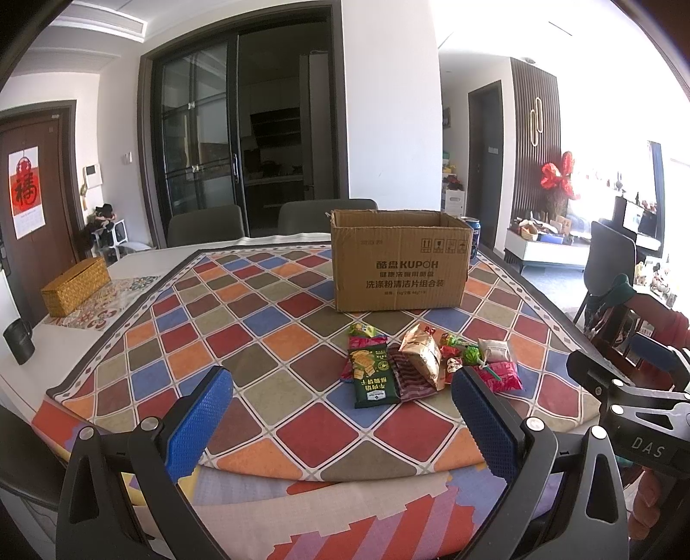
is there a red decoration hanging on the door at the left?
Yes, a red decoration hangs on the door at the left.
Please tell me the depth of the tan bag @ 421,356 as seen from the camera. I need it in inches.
11.4 in
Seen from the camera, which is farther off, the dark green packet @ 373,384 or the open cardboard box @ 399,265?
the open cardboard box
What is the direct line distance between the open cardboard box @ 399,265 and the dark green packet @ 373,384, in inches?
7.7 in
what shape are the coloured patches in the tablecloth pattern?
They are diamond-shaped.
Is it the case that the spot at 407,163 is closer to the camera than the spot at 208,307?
no
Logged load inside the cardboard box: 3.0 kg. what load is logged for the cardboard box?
3.0 kg
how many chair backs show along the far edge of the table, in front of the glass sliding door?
Two
